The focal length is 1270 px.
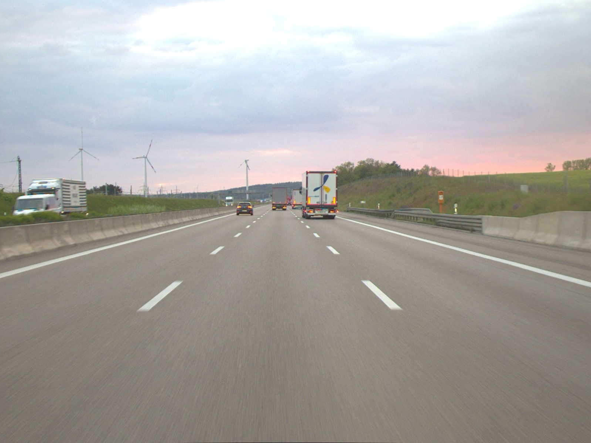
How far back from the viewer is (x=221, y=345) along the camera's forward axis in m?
12.8

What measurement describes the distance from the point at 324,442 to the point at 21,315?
8948mm

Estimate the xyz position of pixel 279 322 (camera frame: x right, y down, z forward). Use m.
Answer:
(-0.19, 1.20, 15.04)

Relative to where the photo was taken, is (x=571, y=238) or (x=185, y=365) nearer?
(x=185, y=365)

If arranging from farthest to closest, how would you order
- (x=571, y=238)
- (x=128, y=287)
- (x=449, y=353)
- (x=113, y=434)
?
1. (x=571, y=238)
2. (x=128, y=287)
3. (x=449, y=353)
4. (x=113, y=434)

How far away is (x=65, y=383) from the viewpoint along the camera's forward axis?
10113mm

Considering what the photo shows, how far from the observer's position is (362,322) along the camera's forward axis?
15.2 metres

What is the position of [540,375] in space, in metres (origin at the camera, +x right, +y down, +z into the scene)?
(2.08, 1.30, 10.79)

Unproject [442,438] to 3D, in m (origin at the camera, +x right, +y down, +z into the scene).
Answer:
(0.92, 1.35, 7.90)

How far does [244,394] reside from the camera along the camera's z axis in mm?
9633

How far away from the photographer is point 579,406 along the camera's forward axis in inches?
365

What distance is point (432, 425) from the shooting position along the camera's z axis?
8458mm

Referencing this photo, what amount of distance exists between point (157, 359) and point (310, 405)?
2.81 metres

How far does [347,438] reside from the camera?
312 inches

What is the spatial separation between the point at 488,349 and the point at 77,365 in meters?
4.14

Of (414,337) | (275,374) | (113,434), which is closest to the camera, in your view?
(113,434)

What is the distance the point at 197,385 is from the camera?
33.0 ft

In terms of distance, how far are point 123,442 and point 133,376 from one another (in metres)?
2.95

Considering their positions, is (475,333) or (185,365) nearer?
(185,365)

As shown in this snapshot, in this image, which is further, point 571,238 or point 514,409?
point 571,238

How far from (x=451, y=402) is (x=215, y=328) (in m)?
5.58

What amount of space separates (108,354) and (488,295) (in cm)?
894

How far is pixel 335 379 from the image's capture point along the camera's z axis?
1053cm
